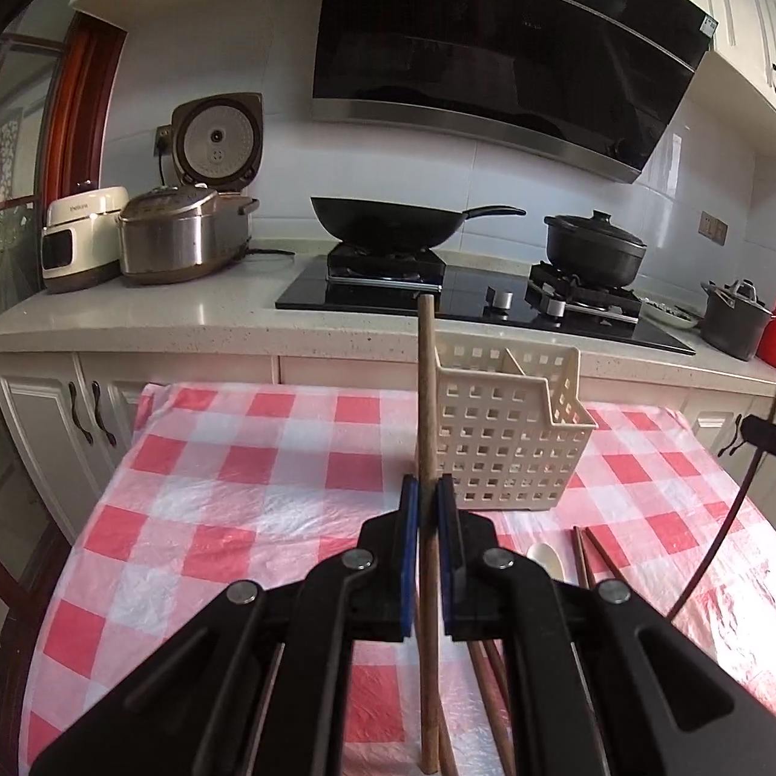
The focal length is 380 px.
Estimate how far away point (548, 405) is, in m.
0.278
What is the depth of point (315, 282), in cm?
61.1
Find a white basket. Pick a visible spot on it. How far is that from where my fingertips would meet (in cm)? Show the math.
Where the fingertips would meet: pixel (427, 492), depth ≈ 13.1 cm
White basket: pixel (515, 427), depth ≈ 29.0 cm
Forward = object depth - fingertip depth = 29.0 - 13.1 = 15.9 cm
Right of the fingertips ≈ 6.9 cm
Down from the fingertips ≈ -1.0 cm
Straight-line distance = √(forward² + right² + down²) = √(15.9² + 6.9² + (-1.0)²) = 17.4 cm
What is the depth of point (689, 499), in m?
0.380
